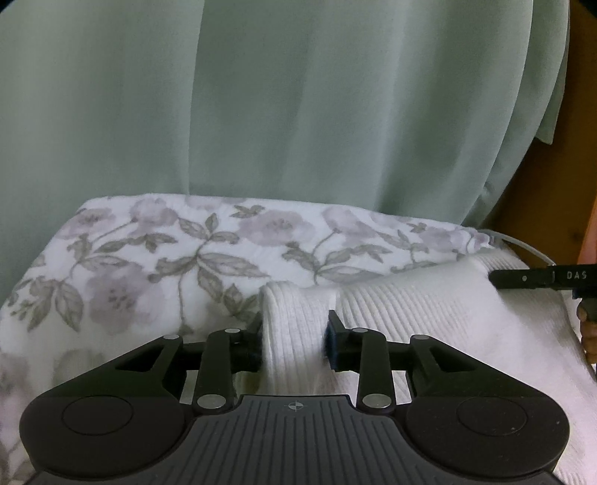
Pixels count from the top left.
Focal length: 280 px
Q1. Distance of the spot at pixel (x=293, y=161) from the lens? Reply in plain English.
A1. The depth is 30.3 centimeters.

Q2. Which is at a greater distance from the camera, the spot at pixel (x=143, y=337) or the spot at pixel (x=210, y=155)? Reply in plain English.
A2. The spot at pixel (x=210, y=155) is the farther one.

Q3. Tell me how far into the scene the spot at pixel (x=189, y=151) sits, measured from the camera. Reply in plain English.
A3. About 27.7 centimeters.

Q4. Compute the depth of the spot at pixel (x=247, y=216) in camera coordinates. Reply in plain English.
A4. Its depth is about 28.2 centimeters.

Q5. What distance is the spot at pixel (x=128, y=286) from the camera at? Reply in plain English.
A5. Approximately 18.1 centimeters.

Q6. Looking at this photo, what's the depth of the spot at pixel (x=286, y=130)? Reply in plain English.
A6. Estimated at 27.8 centimeters.

